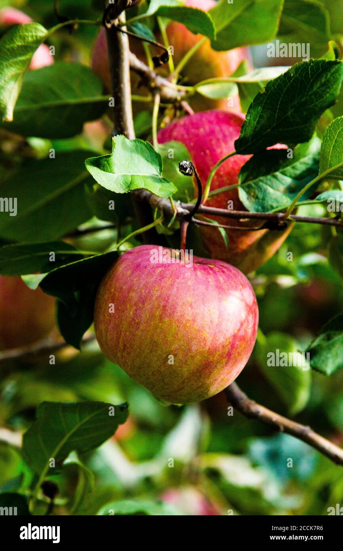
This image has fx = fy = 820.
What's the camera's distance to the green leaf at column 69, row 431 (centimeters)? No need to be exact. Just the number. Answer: 42
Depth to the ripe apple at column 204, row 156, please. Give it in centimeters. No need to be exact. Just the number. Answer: 41
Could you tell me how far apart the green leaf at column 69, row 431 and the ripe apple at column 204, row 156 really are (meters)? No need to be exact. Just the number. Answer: 0.16
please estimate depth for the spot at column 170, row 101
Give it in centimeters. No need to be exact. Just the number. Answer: 44
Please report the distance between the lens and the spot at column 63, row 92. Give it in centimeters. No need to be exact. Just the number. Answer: 46
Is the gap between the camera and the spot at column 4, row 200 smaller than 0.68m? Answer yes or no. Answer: yes
